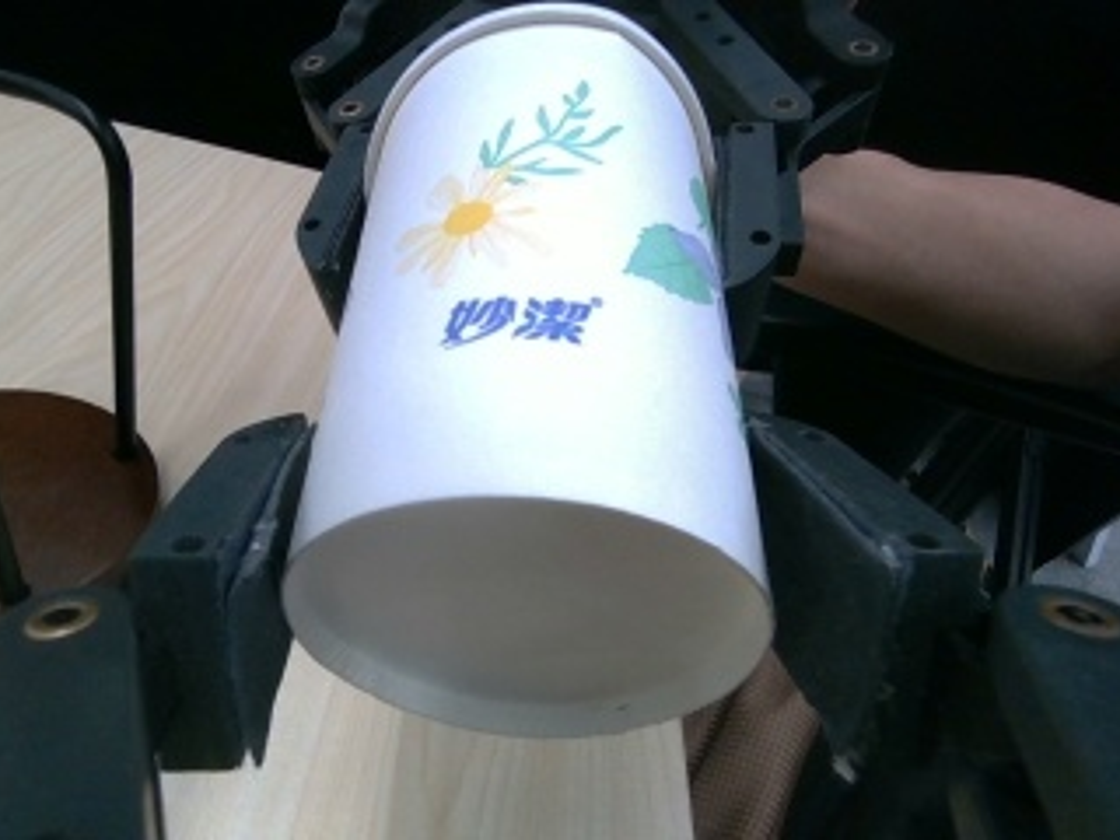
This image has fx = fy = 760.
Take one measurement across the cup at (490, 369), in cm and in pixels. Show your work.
Physical span ≈ 4.9 cm
Edge pixels: (334, 369), (733, 369)
Span in the image = 733 - 334 = 399 px
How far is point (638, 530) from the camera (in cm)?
7.2
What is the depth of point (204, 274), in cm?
38.9
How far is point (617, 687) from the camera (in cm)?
9.6
